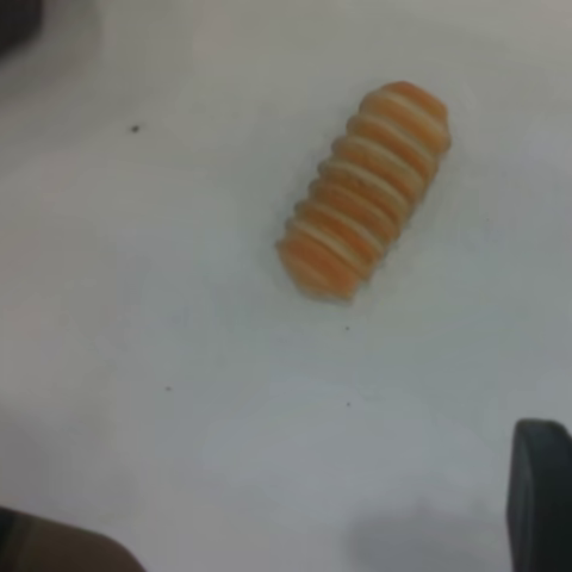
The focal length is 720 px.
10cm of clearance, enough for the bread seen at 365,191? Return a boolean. True
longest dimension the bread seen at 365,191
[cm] 14.4cm
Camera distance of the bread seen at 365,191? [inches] 16.4in
